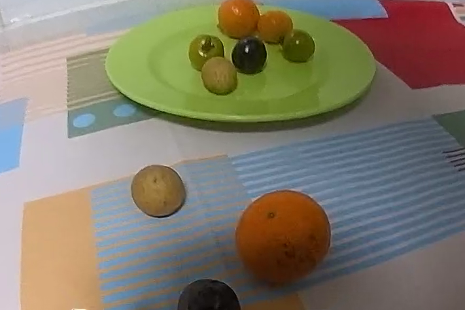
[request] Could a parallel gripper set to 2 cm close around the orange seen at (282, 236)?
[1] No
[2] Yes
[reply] 1
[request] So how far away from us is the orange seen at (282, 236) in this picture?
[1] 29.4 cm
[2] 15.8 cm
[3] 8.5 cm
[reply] 2
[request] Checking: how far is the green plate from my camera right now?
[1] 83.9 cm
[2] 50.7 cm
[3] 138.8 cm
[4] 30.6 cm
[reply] 4
